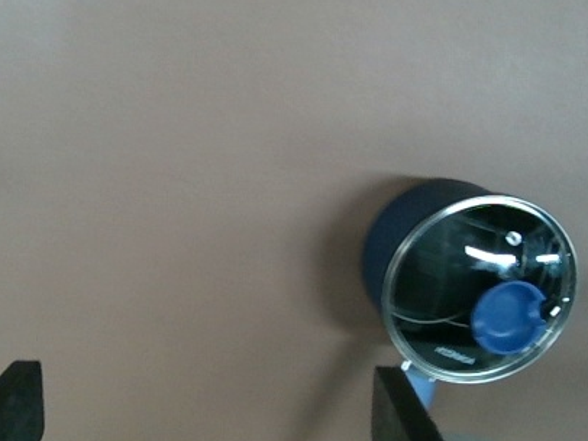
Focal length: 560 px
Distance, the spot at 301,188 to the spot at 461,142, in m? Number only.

0.159

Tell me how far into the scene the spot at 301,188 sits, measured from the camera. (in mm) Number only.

532

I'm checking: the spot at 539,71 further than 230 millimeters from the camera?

Yes.

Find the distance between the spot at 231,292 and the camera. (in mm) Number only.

550

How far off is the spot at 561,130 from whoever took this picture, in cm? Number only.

56.0

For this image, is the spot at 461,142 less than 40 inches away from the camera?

Yes.

